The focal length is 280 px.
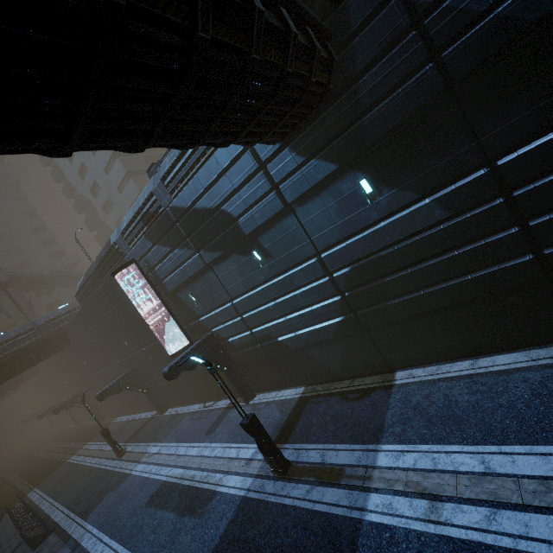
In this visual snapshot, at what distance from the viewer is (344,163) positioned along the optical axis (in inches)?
369

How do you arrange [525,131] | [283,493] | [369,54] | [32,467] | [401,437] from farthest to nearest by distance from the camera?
[32,467] > [283,493] > [401,437] > [369,54] > [525,131]

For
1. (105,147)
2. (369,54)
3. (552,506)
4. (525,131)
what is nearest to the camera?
(105,147)

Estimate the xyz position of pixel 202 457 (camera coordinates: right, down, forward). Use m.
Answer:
(-3.84, 9.42, 14.38)

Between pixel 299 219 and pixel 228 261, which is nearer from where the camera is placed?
pixel 299 219

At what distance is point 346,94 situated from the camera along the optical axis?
28.0 feet

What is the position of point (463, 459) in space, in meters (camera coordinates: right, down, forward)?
(4.85, 4.74, 7.17)

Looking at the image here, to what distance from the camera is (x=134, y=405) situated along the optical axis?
29.4 meters

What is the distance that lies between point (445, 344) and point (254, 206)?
30.6 feet

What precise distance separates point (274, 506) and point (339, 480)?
2448 millimetres

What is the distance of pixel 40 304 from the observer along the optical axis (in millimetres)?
48406

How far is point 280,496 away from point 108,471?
690 inches

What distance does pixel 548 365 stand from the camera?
8.12 m

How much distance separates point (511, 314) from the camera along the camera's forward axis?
8914 mm

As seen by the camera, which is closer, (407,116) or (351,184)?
(407,116)

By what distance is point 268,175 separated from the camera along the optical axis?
432 inches

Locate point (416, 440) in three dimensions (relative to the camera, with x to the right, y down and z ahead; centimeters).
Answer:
(426, 497, 839)

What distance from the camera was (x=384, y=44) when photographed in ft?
24.9

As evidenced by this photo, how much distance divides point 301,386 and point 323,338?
402 centimetres

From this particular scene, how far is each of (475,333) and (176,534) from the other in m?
13.4

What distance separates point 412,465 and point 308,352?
6715mm

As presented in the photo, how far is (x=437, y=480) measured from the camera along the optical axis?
7039 mm
